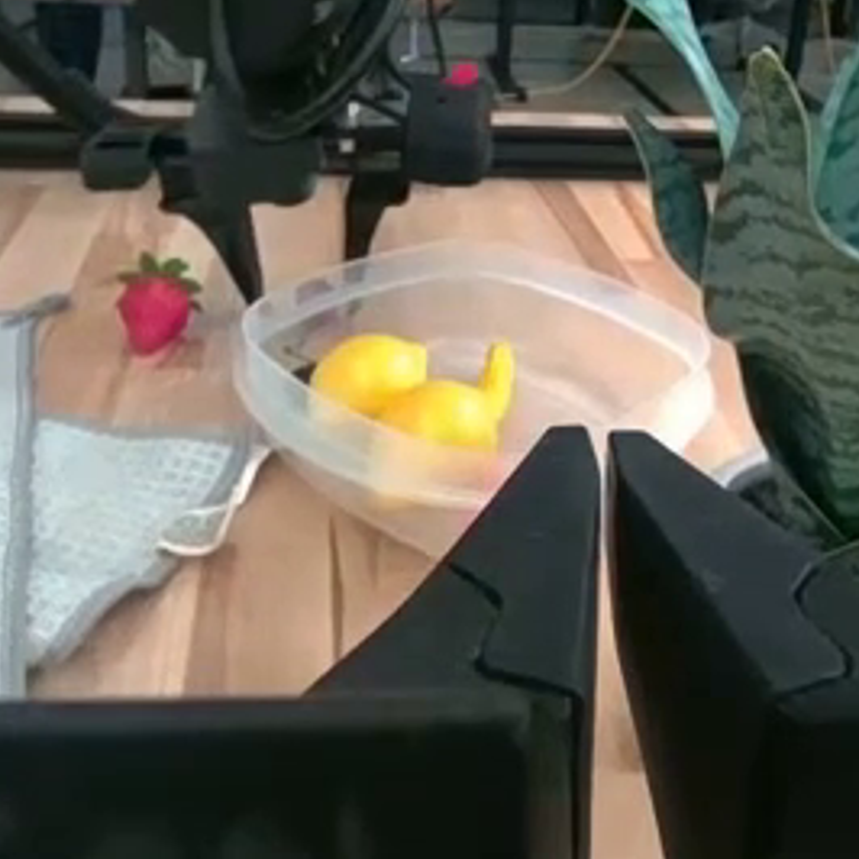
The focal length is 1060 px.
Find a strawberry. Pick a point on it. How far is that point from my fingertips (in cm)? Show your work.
Where the fingertips would meet: pixel (627, 474), depth ≈ 10.9 cm
Strawberry: pixel (159, 298), depth ≈ 48.6 cm
Forward = object depth − fingertip depth = 48.6 − 10.9 = 37.7 cm
Right of the fingertips ≈ -17.9 cm
Down from the fingertips ≈ -1.7 cm
Straight-line distance = √(forward² + right² + down²) = √(37.7² + (-17.9)² + (-1.7)²) = 41.8 cm
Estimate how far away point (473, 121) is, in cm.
48.0
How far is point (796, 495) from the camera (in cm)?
25.8
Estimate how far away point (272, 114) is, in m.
0.401
